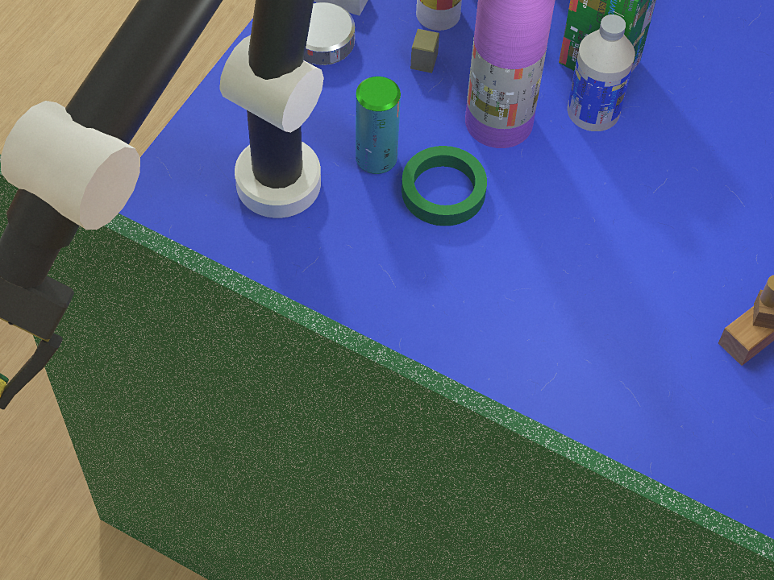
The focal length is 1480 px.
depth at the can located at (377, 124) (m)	1.8
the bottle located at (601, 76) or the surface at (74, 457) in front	bottle located at (601, 76)
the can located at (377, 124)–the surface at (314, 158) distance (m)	0.1
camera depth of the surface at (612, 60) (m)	1.8
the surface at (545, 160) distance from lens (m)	1.9
